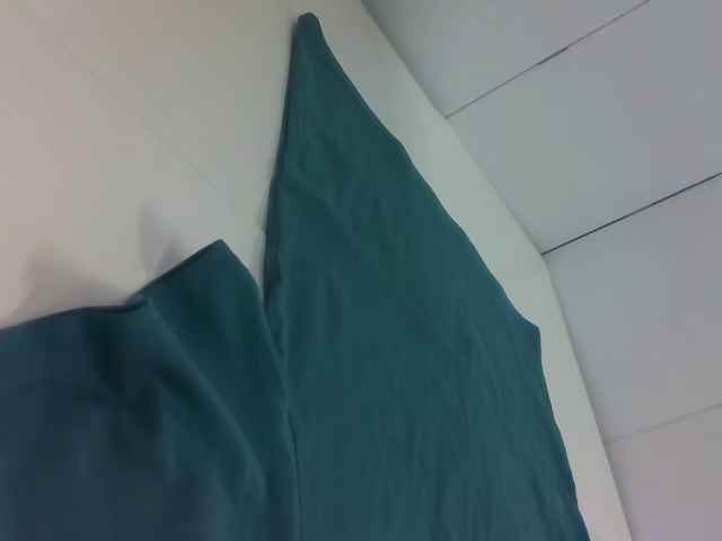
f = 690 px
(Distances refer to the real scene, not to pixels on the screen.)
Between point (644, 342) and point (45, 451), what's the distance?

~39.1 inches

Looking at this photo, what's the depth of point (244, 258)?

~15.2 inches

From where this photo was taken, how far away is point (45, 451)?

~8.9 inches

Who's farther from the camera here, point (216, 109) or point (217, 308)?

point (216, 109)

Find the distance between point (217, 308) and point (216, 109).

~6.1 inches

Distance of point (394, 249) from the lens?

~23.4 inches

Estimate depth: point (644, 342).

~41.6 inches

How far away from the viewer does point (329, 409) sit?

~14.8 inches

